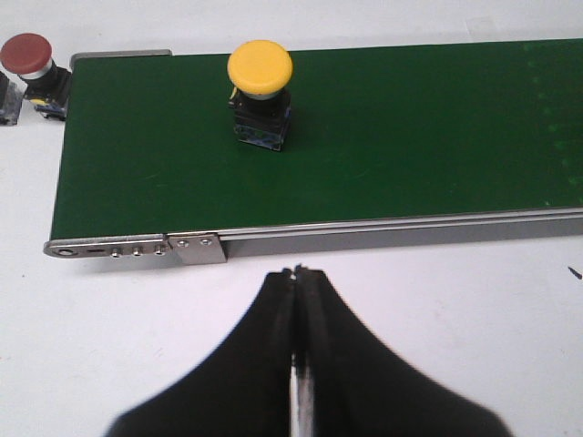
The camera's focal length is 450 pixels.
(1) How far is the yellow button seen at (259, 91) from me, looking through this camera? Reply in plain English.
Solution: The depth of the yellow button seen at (259, 91) is 10.2 in.
(2) Q: distance between the yellow button seen at (259, 91) and pixel (81, 160)? Reply in plain English.
Solution: The yellow button seen at (259, 91) and pixel (81, 160) are 5.8 in apart.
(3) Which is nearer in depth, pixel (81, 160) or pixel (250, 316)? Reply in plain English.
Solution: Of pixel (81, 160) and pixel (250, 316), the shallower in depth is pixel (250, 316).
(4) Please tell me whether pixel (222, 306) or pixel (339, 330) is farther from the camera. Reply in plain English.
Solution: Of pixel (222, 306) and pixel (339, 330), the more distant from the viewpoint is pixel (222, 306).
